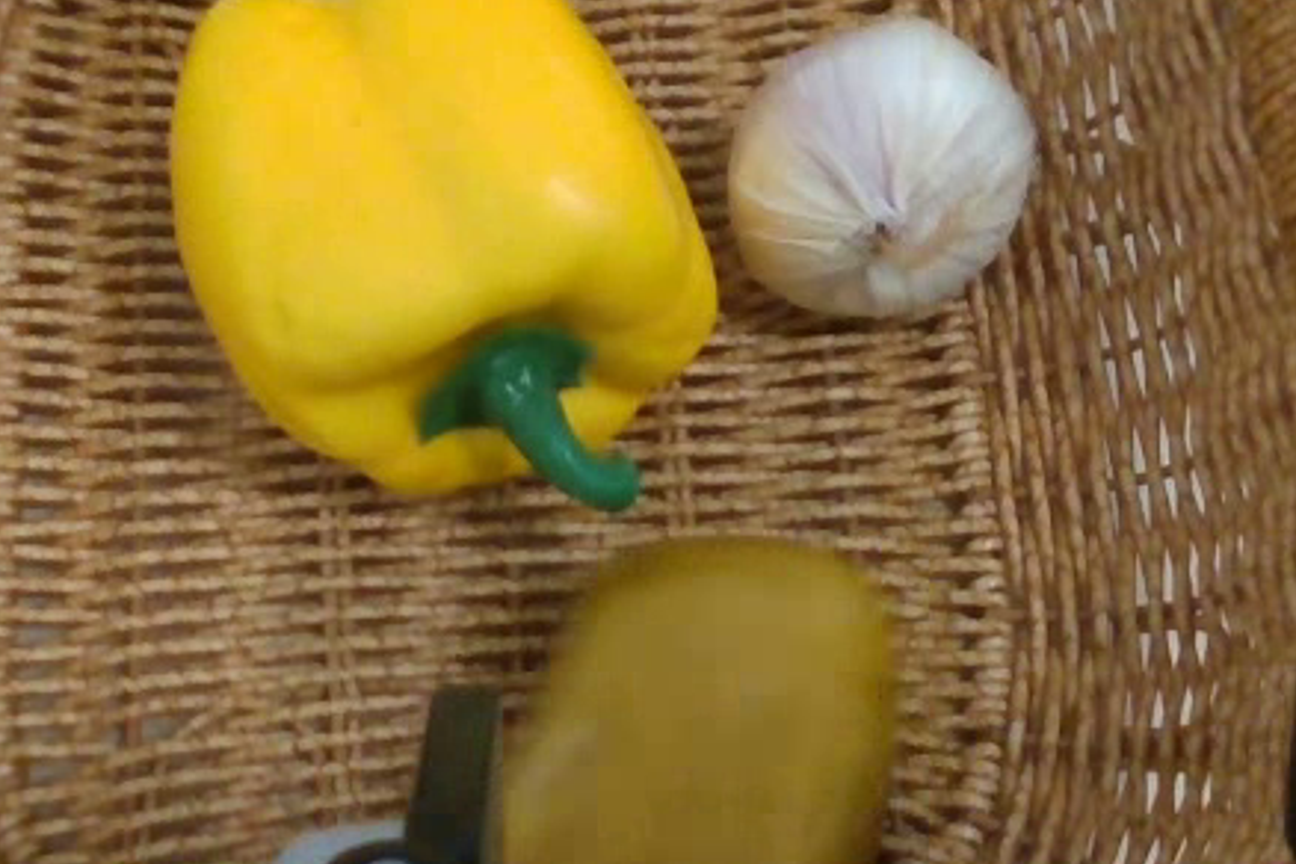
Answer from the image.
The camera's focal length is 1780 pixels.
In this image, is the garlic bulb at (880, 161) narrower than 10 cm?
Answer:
yep
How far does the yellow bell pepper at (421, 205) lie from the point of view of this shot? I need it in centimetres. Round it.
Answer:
approximately 25 cm
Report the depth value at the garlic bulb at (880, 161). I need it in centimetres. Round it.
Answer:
approximately 28 cm
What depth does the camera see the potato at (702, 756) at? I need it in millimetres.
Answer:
approximately 262 mm
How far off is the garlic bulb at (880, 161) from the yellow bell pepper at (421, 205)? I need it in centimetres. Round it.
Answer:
approximately 8 cm
